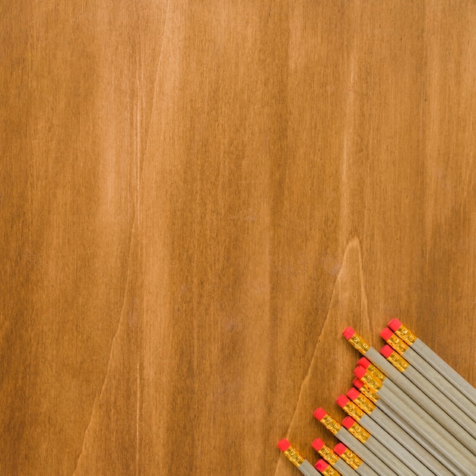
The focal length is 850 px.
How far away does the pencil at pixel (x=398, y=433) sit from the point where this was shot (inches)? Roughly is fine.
about 21 inches
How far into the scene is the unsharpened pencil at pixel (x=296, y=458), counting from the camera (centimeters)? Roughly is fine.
about 53 centimeters
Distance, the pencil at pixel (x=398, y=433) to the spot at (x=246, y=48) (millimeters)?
about 261 millimeters
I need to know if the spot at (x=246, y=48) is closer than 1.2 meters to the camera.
yes
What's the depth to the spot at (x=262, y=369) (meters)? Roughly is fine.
about 0.54 meters
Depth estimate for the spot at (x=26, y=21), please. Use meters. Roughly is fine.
about 0.53 meters
